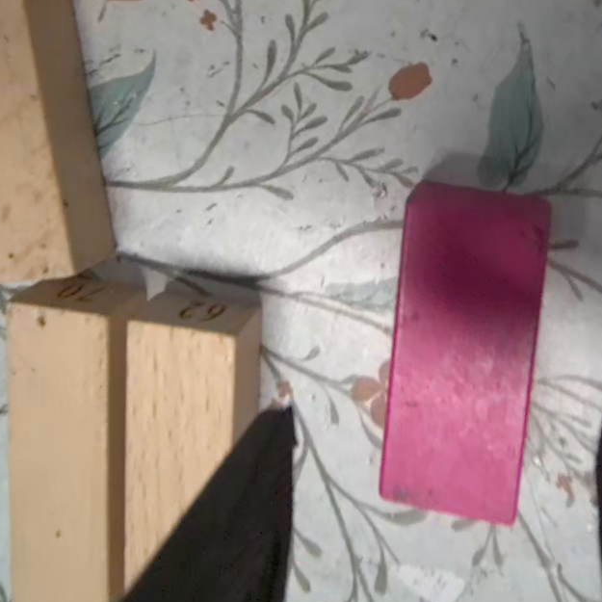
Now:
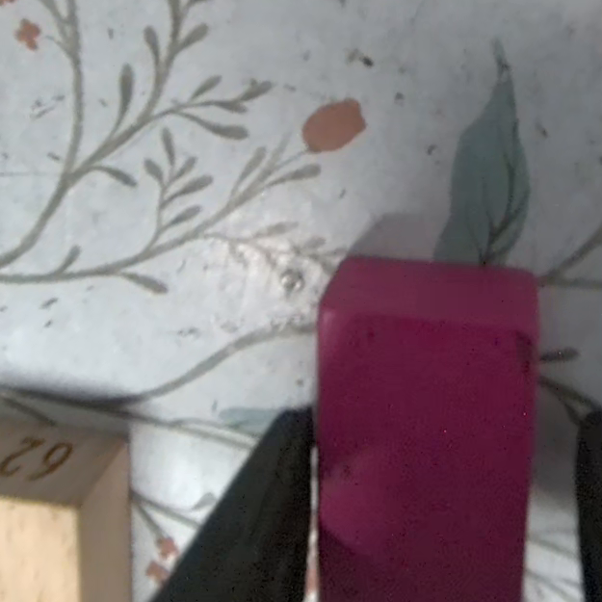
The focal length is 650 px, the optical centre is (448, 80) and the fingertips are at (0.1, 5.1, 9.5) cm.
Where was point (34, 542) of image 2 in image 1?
[205, 360]
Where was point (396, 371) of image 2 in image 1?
[453, 251]
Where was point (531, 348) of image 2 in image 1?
[545, 238]
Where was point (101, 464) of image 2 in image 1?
[246, 316]
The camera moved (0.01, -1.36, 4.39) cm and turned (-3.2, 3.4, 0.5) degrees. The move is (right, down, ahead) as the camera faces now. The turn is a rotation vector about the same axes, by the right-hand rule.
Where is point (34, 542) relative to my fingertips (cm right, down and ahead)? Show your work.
Same point in image 1: (205, 360)
Lens distortion: small
Without the rotation = (205, 360) rotated by (3.2, -3.4, -0.5) degrees = (168, 326)
Shift in y = 326 - 542 = -216 px
Pixels from centre = 326 - 80 = 246 px
Depth = (focal length * move down - pixels from centre * move ahead) / shift = (650 * (-1.36) - 246 * 4.39) / (-216) = (-884 - 1079.94) / (-216) = -1963.94 / (-216) = 9.1 cm
Right of the camera: about -5.8 cm
Down from the camera: about 6.0 cm
Offset = (right, down, depth) - fingertips = (-5.8, 6.0, 9.1) - (0.1, 5.1, 9.5) = (-5.9, 0.9, -0.4) cm
Would closing now pinch that exact spot? no
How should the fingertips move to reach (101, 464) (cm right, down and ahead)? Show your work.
Same point in image 1: (246, 316)
Lens distortion: small
Without the rotation = (246, 316) rotated by (3.2, -3.4, -0.5) degrees = (209, 282)
Shift in y = 282 - 464 = -182 px
Pixels from centre = 282 - 80 = 202 px
Depth = (focal length * move down - pixels from centre * move ahead) / shift = (650 * (-1.36) - 202 * 4.39) / (-182) = (-884 - 886.78) / (-182) = -1770.78 / (-182) = 9.7 cm
Right of the camera: about -5.2 cm
Down from the camera: about 5.4 cm
Offset = (right, down, depth) - fingertips = (-5.2, 5.4, 9.7) - (0.1, 5.1, 9.5) = (-5.3, 0.3, 0.2) cm
Would closing now pinch that exact spot? no
